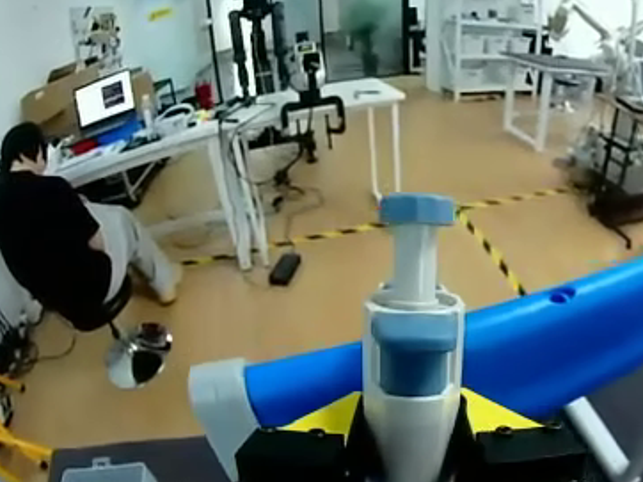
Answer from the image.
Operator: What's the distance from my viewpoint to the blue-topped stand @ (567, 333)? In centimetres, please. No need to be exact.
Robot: 13
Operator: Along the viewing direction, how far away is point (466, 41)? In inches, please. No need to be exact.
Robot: 145
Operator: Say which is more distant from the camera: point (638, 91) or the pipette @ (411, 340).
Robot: point (638, 91)
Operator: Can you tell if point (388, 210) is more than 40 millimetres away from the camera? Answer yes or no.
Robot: Yes.
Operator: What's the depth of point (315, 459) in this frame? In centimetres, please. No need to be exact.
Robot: 7
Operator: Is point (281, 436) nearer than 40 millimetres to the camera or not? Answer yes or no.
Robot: No.
